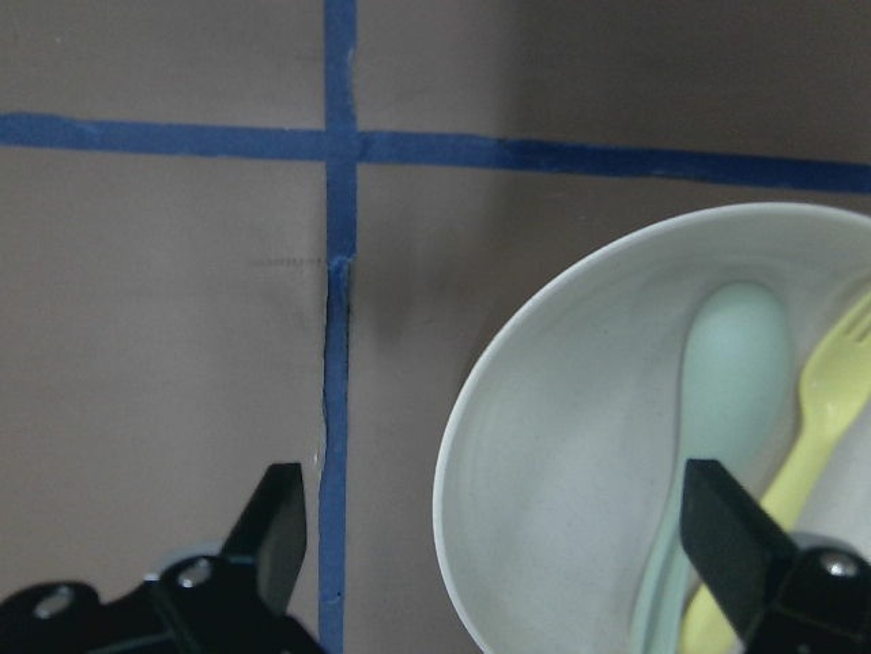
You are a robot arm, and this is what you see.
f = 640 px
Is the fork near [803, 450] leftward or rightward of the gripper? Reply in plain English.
To center on the fork near [803, 450], the arm must translate right.
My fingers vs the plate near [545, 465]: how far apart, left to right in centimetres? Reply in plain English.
The lateral offset of the plate near [545, 465] from the gripper fingertips is 2.3 centimeters to the right.
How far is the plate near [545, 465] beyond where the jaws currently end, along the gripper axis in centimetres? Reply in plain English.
Ignoring sideways offset, the plate near [545, 465] is ahead of the fingertips along the approach axis by 7.4 centimeters.
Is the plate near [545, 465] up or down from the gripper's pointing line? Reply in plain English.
In the gripper's own frame, pointing straight at the plate near [545, 465] requires the gripper to move down.
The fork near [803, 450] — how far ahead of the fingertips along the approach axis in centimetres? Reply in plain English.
For the fingertips to be even with the fork near [803, 450], the arm must advance 6.3 centimeters.
